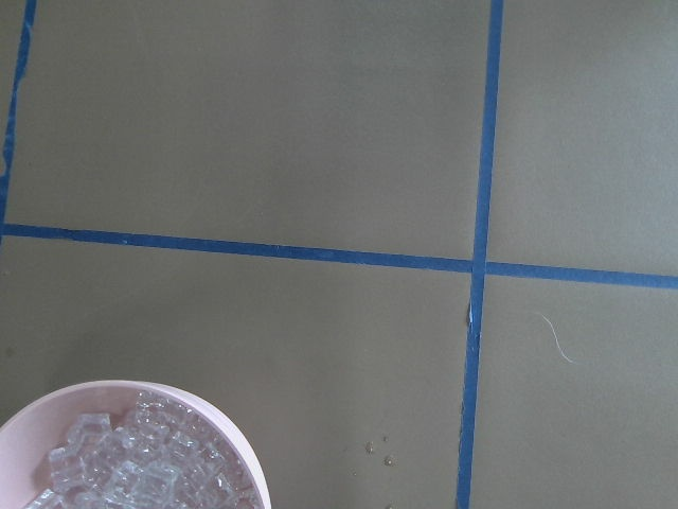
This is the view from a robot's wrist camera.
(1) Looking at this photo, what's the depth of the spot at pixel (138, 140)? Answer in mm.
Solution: It's about 411 mm away.
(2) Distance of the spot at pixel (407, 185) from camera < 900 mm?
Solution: Yes
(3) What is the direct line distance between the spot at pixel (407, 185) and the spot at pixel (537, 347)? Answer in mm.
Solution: I get 162 mm.
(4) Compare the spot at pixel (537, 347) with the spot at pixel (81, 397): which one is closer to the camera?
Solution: The spot at pixel (81, 397) is nearer the lens.
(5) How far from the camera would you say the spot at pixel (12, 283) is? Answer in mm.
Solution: That's 408 mm.
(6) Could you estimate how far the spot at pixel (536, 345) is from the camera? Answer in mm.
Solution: That's 378 mm.
